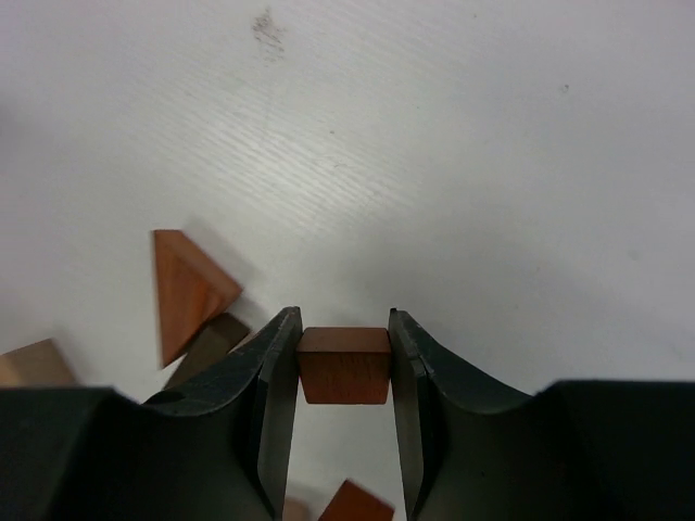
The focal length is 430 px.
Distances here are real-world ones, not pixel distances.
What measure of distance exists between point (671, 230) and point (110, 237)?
0.290 meters

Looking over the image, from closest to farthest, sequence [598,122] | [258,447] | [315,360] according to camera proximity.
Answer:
[258,447] → [315,360] → [598,122]

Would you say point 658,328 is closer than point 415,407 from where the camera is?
No

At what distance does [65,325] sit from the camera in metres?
0.224

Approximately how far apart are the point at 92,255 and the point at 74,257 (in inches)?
0.40

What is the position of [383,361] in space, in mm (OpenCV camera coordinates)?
(12, 31, 129)

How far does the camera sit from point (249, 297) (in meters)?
0.222

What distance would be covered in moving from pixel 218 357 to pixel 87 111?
0.482 ft

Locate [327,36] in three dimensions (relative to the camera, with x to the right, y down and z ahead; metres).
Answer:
(-0.008, -0.114, 0.217)

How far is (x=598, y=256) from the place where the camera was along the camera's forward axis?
217 mm

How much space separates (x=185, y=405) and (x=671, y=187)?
0.251 metres

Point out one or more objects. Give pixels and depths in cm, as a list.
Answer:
- red-brown block [344,367]: 12.9 cm

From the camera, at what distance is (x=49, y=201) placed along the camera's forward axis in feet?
0.731

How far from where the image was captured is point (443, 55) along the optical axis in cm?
21.6

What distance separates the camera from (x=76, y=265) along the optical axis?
0.733ft

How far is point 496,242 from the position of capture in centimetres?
21.8

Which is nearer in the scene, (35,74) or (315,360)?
(315,360)

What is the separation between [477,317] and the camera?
0.721 ft
